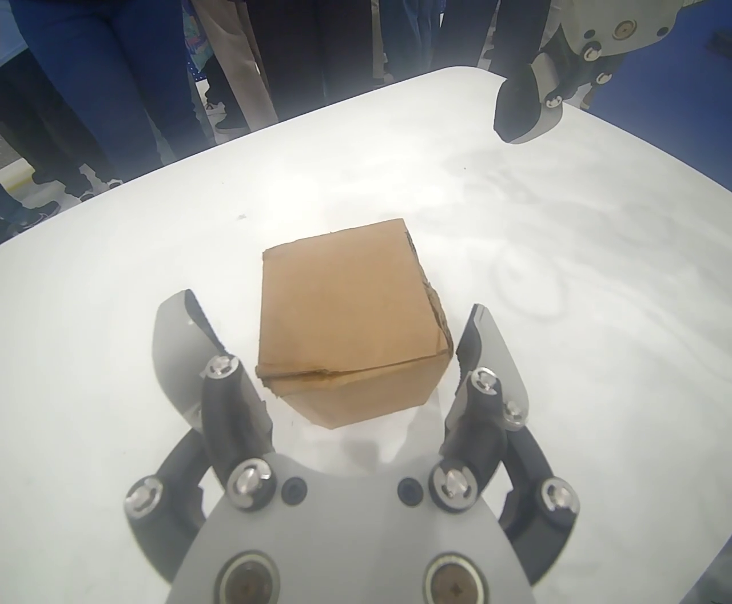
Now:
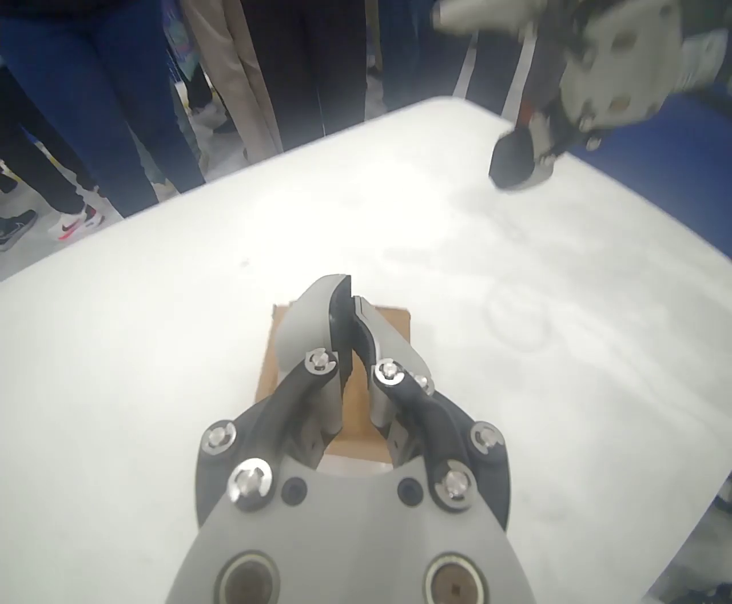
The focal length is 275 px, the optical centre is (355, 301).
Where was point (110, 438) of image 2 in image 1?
[87, 384]
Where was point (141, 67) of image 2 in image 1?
[157, 52]
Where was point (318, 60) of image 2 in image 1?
[332, 44]
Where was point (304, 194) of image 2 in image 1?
[308, 153]
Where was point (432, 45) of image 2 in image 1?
[448, 32]
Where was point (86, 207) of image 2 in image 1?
hidden
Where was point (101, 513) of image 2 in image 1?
[67, 460]
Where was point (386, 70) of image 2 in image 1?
[402, 61]
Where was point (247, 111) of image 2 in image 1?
[262, 103]
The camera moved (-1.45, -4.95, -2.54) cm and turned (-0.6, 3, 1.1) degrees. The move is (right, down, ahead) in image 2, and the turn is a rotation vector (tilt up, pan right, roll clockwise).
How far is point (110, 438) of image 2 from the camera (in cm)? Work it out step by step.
Match in image 1: (87, 384)
Lens distortion: too large to triangulate
Depth by eye ≈ 22.4 cm
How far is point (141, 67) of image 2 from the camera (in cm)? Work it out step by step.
Match in image 1: (157, 52)
Lens distortion: too large to triangulate
Depth by eye ≈ 69.9 cm
